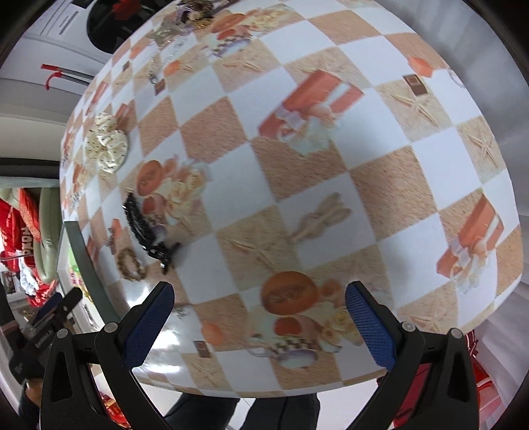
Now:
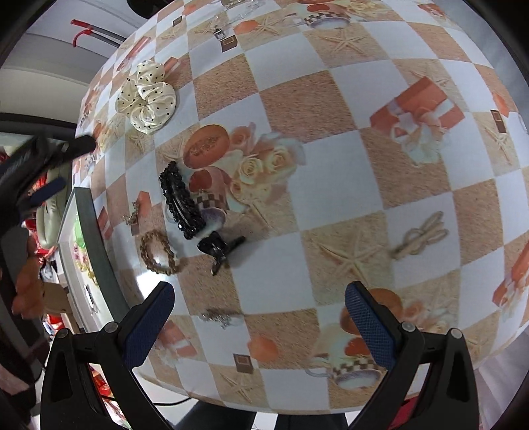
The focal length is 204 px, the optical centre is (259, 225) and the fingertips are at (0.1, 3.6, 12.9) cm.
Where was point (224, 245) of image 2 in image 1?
[167, 251]
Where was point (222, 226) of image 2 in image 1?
[165, 237]
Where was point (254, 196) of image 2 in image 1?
[181, 211]
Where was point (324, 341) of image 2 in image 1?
[254, 322]
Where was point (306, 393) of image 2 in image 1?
[256, 374]
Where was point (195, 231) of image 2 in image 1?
[149, 243]
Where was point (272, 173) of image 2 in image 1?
[191, 191]
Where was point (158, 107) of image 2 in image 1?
[115, 150]
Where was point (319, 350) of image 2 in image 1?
[253, 330]
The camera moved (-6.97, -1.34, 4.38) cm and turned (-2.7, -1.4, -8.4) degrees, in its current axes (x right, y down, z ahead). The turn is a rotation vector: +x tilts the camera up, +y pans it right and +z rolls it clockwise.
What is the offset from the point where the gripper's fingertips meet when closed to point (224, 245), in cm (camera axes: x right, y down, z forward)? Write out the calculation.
In image 1: (167, 251)
Lens distortion: too large to triangulate
Depth ≈ 16.7 cm
Right of the camera = (x - centre x) * depth / focal length = (224 - 259) * 16.7 / 204 = -2.9 cm
Down from the camera = (y - centre y) * depth / focal length = (245 - 225) * 16.7 / 204 = 1.6 cm
From the fingertips = (right, down, depth) - fingertips = (-2.9, 1.6, 16.7) - (0.1, 3.6, 12.9) = (-3.0, -2.0, 3.8) cm
Between the fingers? no
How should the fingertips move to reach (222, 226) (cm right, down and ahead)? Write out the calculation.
In image 1: (165, 237)
Lens distortion: too large to triangulate
Depth ≈ 17.7 cm
Right of the camera = (x - centre x) * depth / focal length = (222 - 259) * 17.7 / 204 = -3.2 cm
Down from the camera = (y - centre y) * depth / focal length = (226 - 225) * 17.7 / 204 = 0.1 cm
From the fingertips = (right, down, depth) - fingertips = (-3.2, 0.1, 17.7) - (0.1, 3.6, 12.9) = (-3.3, -3.5, 4.8) cm
Between the fingers? no
